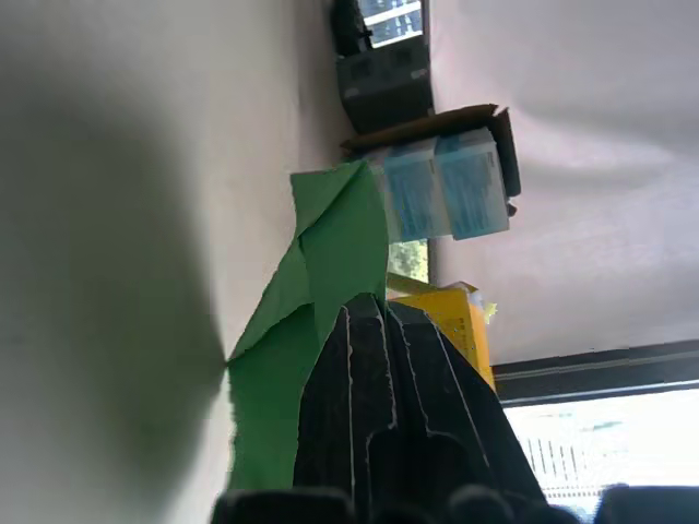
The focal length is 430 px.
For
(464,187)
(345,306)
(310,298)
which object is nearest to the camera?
(345,306)

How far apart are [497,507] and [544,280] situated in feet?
2.512

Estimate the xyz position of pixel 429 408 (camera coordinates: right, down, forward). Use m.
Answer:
(0.011, 0.021, 0.061)

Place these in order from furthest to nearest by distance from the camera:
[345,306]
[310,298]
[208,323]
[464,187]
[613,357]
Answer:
1. [613,357]
2. [464,187]
3. [208,323]
4. [310,298]
5. [345,306]

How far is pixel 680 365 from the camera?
2.114ft

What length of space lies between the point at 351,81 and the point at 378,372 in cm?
48.8

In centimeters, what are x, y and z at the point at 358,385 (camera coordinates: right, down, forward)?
(0.1, 1.9, 6.3)

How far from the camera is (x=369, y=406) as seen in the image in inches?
2.35

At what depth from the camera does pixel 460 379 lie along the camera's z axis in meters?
0.067

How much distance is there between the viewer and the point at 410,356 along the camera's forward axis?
0.228 ft

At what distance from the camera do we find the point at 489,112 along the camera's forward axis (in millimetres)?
435

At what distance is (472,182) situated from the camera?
391 millimetres

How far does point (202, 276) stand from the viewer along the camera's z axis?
175mm

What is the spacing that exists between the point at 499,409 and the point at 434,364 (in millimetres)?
12

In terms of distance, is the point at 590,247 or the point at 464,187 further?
the point at 590,247

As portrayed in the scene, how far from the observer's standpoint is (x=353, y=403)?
61 mm

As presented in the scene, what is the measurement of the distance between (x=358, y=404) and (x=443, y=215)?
1.196 ft

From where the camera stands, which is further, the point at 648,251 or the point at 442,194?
the point at 648,251

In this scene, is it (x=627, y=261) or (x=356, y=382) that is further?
(x=627, y=261)

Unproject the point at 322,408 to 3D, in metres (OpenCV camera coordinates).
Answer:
(-0.004, 0.022, 0.062)

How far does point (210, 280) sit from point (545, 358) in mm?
652

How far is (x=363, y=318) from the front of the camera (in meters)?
0.077

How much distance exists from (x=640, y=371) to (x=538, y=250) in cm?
24.4
